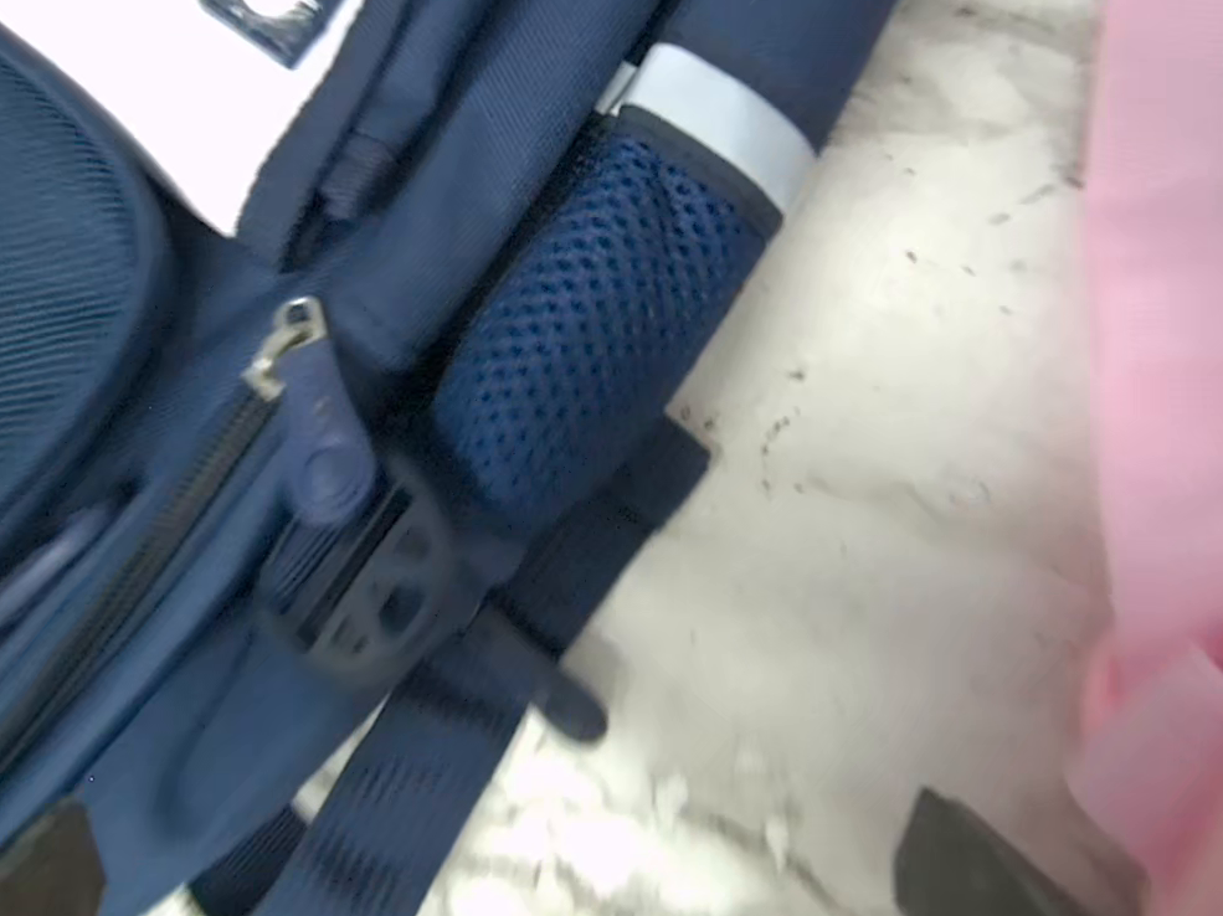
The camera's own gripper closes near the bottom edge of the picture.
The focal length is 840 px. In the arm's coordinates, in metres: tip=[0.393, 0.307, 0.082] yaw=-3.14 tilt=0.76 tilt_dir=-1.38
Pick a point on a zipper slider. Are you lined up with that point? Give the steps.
Zipper slider: pixel (296, 366)
Spot straight below the gripper: (576, 784)
Offset right in the picture ~ -0.037 m
Offset up in the picture ~ 0.062 m
Picture right, in the arm's axes = (cos(yaw), sin(yaw)) = (cos(-3.14), sin(-3.14)) = (-1.000, -0.002)
Picture up, in the arm's axes = (-sin(yaw), cos(yaw)) = (0.002, -1.000)
Move = offset right * picture right + offset up * picture up = -0.037 * (-1.000, -0.002) + 0.062 * (0.002, -1.000) = (0.037, -0.062) m
Target = tip + move = (0.393, 0.307) + (0.037, -0.062) = (0.430, 0.245) m
Length of the move = sqrt(0.037**2 + (-0.062)**2) = 0.072 m
Lined up (within 0.02 m)? 0.072 >= 0.02, so no
